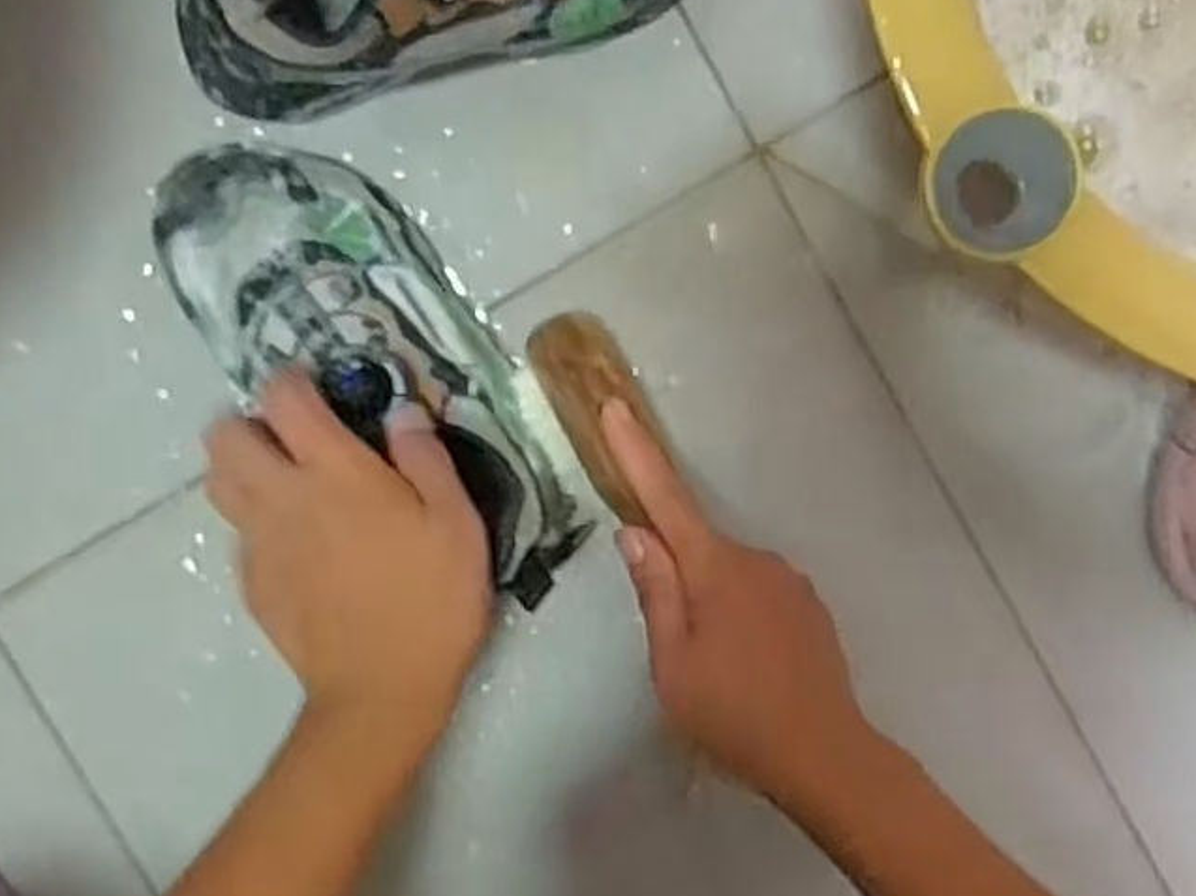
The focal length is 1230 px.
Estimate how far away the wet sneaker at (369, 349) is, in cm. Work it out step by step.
Opposite edges: (217, 145), (539, 607)
Actual size across the line of sight ≈ 23.0 cm
Size in the image = √((539 − 217)² + (607 − 145)²) = 563 px
Depth = focal length × actual size / size in the image = 1230 × 23.0 / 563 = 50.2 cm
